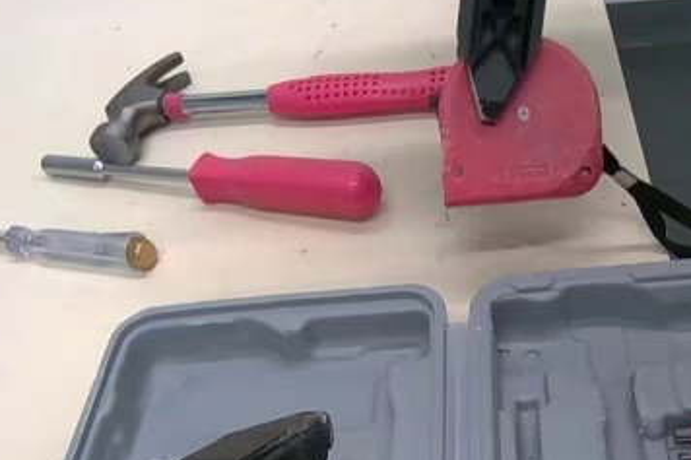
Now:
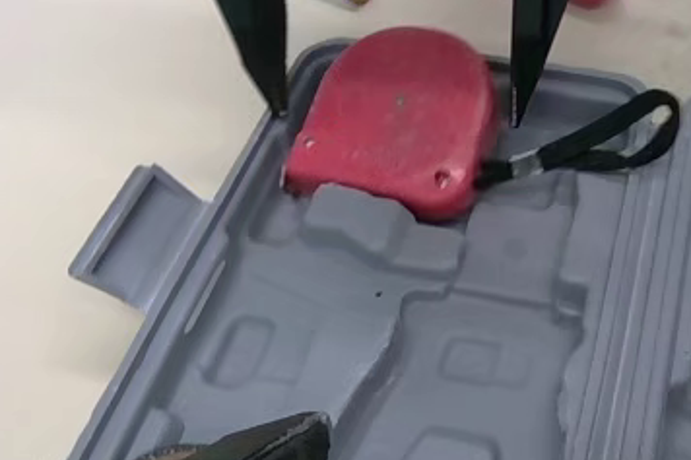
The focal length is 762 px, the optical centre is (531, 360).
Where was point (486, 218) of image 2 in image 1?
hidden
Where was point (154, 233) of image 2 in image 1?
out of view
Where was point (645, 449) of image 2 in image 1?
out of view
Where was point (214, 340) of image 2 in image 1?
out of view
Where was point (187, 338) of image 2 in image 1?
out of view
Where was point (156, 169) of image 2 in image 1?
out of view
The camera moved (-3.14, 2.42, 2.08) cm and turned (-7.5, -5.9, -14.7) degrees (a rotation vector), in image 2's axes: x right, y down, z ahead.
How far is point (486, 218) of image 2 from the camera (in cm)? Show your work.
Match in image 1: hidden, so can't triangulate
Depth ≈ 23.1 cm
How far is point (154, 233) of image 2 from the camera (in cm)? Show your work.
Match in image 1: out of view, so can't triangulate
Depth ≈ 20.9 cm
